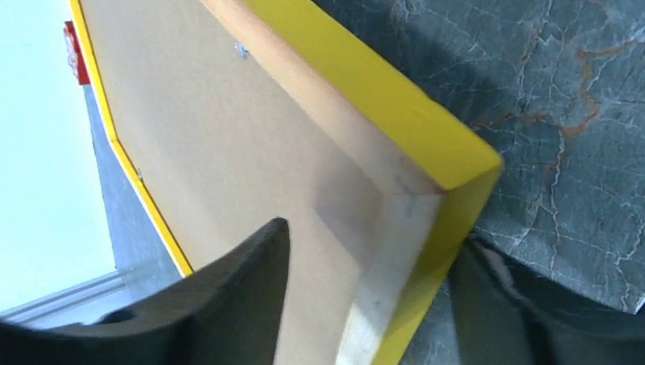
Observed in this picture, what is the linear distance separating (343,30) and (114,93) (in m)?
0.342

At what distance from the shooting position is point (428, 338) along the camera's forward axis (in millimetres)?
207

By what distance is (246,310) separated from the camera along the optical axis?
98 millimetres

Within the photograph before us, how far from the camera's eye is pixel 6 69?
2.152 ft

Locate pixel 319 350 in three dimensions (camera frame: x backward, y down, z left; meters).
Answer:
(-0.231, 0.085, 0.001)

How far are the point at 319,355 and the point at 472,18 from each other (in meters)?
0.176

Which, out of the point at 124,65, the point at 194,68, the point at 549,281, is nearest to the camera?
the point at 549,281

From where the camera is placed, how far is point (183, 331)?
0.226 feet

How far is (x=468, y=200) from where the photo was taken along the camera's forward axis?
0.107 m

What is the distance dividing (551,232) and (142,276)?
2.262 feet

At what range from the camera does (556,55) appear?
0.124 metres

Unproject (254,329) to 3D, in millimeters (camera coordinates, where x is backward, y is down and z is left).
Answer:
(-105, 33, 15)

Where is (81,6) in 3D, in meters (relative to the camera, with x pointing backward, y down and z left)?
(-0.396, -0.148, 0.200)

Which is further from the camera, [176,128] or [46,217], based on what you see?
[46,217]

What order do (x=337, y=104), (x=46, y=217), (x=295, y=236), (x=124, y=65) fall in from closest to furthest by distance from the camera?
(x=337, y=104), (x=295, y=236), (x=124, y=65), (x=46, y=217)

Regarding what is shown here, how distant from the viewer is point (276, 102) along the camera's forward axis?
172 millimetres

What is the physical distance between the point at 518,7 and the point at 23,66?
0.719 meters

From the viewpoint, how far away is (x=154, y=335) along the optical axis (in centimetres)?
6.3

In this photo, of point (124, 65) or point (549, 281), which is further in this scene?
point (124, 65)

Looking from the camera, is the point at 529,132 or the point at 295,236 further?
the point at 295,236

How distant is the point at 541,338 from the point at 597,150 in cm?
8.2

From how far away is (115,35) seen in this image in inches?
13.52

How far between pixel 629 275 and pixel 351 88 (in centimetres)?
9.9
